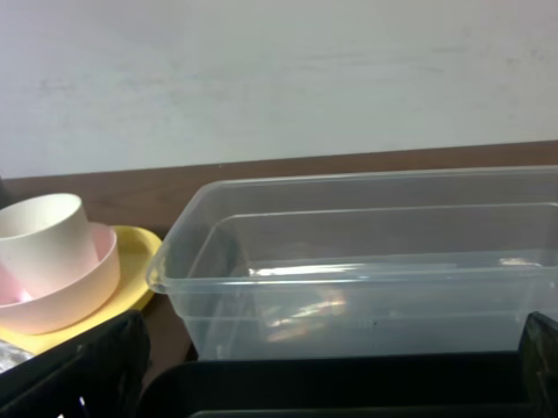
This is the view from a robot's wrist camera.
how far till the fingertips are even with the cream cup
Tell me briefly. I'd say 7.2 in.
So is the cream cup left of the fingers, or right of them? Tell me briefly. Easy: left.
